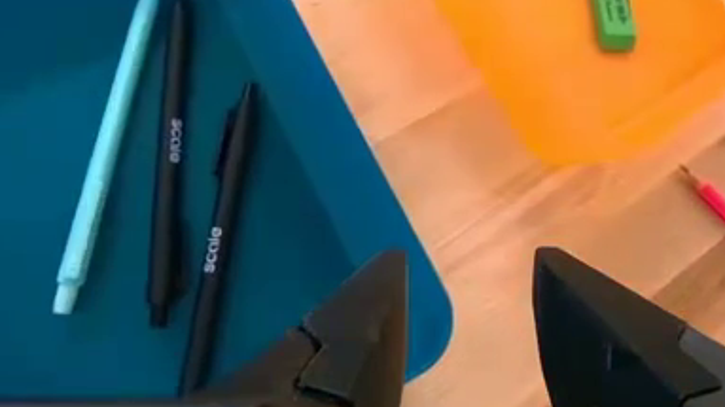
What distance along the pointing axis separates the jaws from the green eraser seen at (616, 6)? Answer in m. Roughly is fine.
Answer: 0.25
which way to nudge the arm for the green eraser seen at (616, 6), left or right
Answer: right
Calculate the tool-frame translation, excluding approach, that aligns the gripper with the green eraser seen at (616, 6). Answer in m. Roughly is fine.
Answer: right by 0.09 / up by 0.03
